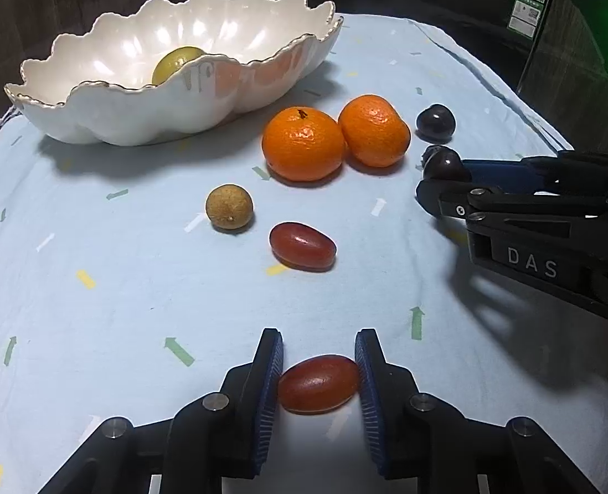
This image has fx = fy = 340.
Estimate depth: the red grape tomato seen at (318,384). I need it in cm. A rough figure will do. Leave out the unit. 10
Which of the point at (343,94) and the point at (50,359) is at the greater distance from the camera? point at (343,94)
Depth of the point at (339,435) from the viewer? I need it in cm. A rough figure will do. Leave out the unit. 11
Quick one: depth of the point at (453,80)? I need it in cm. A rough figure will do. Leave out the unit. 29
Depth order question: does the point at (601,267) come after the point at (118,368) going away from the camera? No.
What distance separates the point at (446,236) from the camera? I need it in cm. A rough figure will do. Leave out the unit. 17
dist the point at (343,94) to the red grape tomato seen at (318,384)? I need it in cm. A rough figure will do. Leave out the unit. 23
